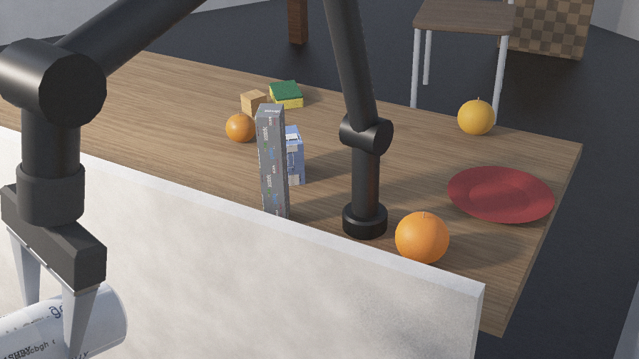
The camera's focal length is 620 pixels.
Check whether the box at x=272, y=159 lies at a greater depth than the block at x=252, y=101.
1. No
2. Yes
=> 1.
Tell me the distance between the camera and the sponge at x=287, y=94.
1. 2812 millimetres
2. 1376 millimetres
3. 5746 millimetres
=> 2.
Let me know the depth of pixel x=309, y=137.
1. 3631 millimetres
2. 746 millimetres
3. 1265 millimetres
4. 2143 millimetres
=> 3.
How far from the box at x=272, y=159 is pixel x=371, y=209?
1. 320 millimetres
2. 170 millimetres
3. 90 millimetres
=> 2.
